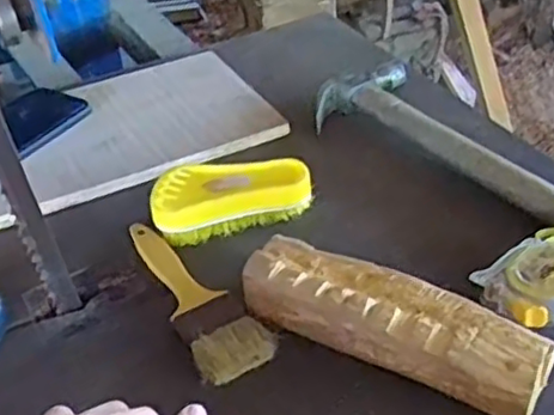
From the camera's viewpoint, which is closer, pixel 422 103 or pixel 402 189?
pixel 402 189

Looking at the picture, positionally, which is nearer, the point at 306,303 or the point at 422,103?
the point at 306,303

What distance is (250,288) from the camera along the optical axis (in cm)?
50.8

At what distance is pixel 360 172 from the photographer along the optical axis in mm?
654

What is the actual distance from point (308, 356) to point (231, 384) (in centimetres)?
5.5

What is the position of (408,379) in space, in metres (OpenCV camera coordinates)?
(0.084, 0.110, 0.472)

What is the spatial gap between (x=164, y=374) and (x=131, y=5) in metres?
0.628

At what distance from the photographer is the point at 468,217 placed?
1.941 ft

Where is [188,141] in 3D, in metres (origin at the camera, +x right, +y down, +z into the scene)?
(-0.080, -0.059, 0.690)

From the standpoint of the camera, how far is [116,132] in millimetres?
710

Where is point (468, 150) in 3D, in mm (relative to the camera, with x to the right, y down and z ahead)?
(161, -48, 629)

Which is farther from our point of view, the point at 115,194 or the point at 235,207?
the point at 115,194

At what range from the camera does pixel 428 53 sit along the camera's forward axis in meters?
1.676

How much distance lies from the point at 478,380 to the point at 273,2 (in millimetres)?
1091

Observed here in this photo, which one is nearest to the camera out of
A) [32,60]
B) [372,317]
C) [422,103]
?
[372,317]

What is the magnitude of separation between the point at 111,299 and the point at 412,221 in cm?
24.3

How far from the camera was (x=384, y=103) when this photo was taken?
70.6 centimetres

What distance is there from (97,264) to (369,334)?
0.228 metres

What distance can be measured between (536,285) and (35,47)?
0.608 m

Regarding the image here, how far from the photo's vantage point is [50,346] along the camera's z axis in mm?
518

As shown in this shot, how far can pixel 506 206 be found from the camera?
23.15 inches

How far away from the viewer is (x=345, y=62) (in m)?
0.794

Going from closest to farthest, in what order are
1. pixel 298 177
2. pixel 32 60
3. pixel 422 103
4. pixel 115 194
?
pixel 298 177 < pixel 115 194 < pixel 422 103 < pixel 32 60
